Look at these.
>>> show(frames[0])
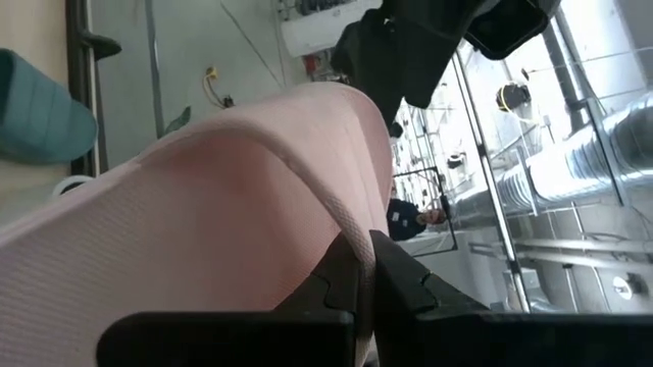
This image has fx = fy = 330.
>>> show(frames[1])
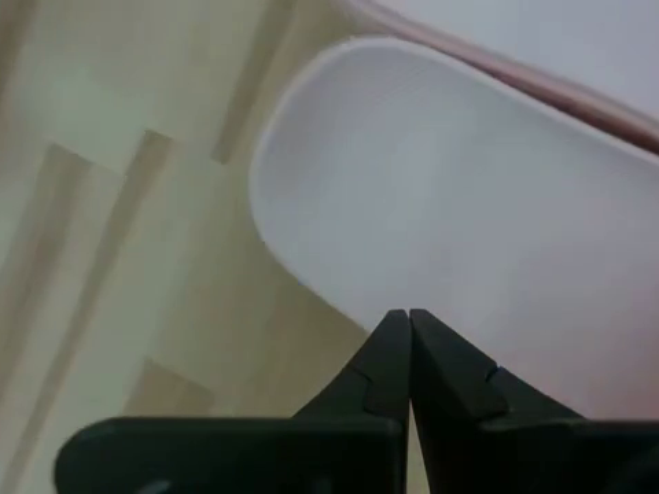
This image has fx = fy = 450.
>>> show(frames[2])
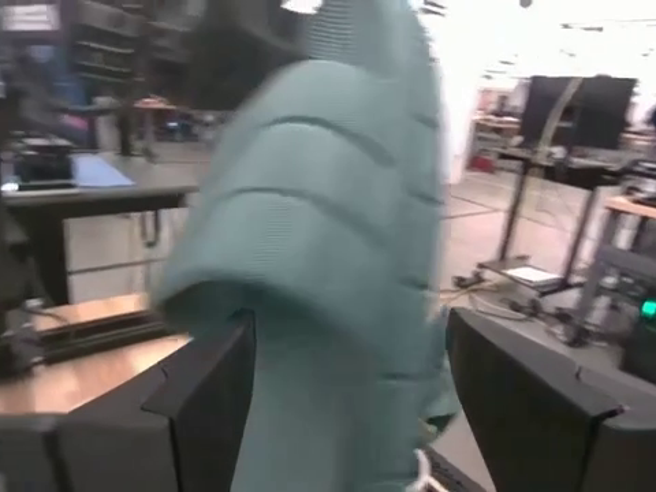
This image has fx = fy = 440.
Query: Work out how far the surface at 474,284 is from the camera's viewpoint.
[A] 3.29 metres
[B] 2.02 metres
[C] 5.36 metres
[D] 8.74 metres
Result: A
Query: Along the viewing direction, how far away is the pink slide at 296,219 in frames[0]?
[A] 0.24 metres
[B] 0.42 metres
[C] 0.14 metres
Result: C
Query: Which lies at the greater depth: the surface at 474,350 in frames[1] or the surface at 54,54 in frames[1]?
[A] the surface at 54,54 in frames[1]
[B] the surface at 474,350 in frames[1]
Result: A
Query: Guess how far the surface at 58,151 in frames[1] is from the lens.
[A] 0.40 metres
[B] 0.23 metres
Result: B
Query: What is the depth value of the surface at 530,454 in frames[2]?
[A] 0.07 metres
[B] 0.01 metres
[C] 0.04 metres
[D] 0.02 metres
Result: A
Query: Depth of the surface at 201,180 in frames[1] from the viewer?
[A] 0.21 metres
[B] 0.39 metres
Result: A
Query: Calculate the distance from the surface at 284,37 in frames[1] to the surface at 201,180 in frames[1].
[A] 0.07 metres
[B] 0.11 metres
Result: A
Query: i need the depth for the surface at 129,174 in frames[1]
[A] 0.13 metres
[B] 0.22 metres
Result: B
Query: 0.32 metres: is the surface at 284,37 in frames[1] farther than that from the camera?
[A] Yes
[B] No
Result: B
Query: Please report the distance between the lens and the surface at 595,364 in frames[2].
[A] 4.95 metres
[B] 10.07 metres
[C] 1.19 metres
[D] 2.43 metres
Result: D
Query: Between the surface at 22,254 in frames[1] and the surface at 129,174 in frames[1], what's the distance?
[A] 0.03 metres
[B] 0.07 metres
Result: B
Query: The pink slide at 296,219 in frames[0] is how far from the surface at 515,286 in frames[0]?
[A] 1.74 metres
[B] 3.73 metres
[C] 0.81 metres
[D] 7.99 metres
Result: B
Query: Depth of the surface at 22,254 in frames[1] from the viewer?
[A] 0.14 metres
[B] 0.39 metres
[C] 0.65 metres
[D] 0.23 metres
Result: D
